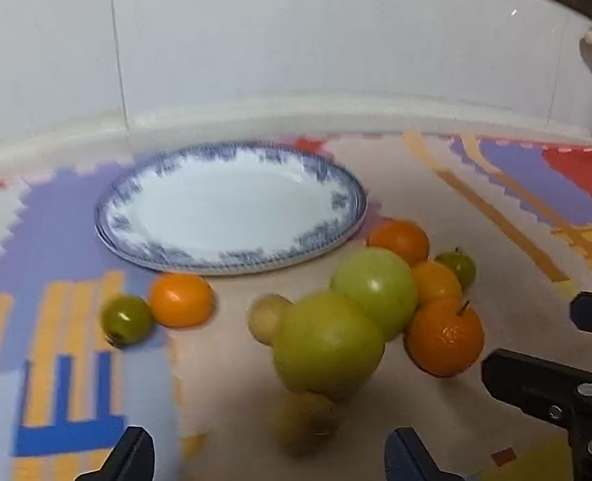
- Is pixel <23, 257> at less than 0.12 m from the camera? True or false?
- False.
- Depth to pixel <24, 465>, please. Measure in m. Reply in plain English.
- The distance from the camera to pixel <24, 465> comes out to 0.141 m.
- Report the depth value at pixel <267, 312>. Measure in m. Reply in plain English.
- The z-distance from the camera to pixel <267, 312> is 0.208 m.
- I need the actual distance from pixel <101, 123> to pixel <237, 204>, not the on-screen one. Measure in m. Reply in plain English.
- The vector from pixel <101, 123> to pixel <237, 204> has a length of 0.192 m.
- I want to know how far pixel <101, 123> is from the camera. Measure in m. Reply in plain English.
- The camera sees pixel <101, 123> at a depth of 0.396 m.
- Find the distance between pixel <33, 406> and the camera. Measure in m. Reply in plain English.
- The camera is separated from pixel <33, 406> by 0.170 m.
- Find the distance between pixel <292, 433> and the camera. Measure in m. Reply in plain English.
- In this image, the depth of pixel <292, 433> is roughly 0.153 m.
